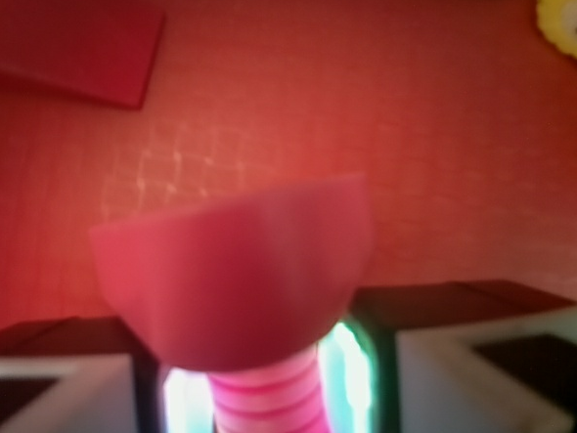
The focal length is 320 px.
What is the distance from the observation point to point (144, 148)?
7.9cm

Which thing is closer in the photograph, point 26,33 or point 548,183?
point 26,33

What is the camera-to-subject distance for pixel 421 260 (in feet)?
0.281

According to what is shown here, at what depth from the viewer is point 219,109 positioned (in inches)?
3.23

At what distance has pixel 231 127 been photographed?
0.269ft

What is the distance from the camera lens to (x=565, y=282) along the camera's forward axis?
0.294 ft

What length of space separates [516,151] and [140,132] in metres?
0.102

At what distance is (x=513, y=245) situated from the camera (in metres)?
0.089

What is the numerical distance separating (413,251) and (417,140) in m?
0.029

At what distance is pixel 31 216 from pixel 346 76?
90 millimetres

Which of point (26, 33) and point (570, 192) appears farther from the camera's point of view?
point (570, 192)

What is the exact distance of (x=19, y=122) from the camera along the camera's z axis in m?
0.076

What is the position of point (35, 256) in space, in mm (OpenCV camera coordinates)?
(-65, 10, 75)

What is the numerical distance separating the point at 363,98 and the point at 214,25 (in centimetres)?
4.4

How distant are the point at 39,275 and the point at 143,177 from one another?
3.7 cm

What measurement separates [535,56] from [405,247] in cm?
7.1

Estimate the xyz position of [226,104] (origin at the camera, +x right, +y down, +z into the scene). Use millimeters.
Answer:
(-16, -29, 82)

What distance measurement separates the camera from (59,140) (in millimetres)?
77

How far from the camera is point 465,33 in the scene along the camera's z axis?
90mm

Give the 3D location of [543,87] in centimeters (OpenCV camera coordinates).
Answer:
(7.5, -3.8, 9.2)
